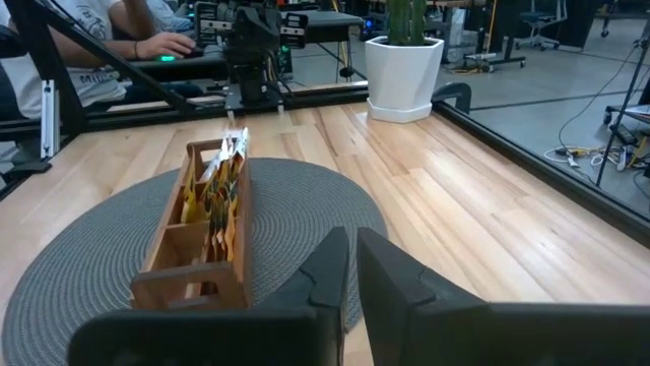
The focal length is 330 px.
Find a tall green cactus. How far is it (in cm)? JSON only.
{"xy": [407, 26], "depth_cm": 57.3}
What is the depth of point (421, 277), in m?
0.070
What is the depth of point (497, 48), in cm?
472.6
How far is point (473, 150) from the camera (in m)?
0.514
